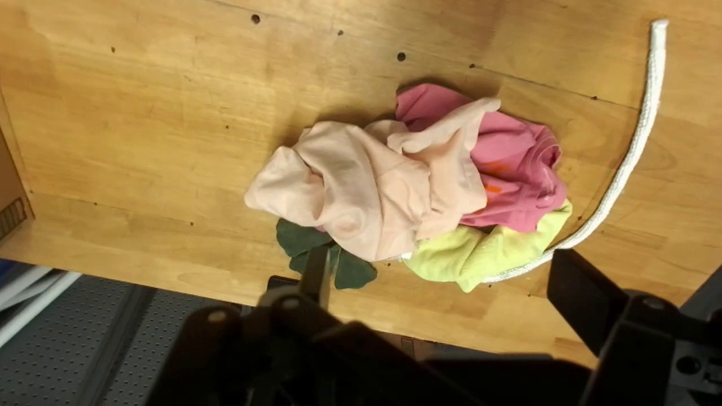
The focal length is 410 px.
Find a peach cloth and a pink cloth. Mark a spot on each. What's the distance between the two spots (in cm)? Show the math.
Peach cloth: at (379, 182), depth ≈ 44.0 cm
Pink cloth: at (515, 153), depth ≈ 47.0 cm
Gap in the image plane ≈ 15.9 cm
Depth gap = 47.0 - 44.0 = 3.0 cm
Total distance = √(gap in the image plane² + depth gap²) = √(15.9² + 3.0²) = 16.2 cm
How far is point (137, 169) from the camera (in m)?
0.551
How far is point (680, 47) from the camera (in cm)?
42.4
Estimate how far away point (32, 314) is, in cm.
107.7
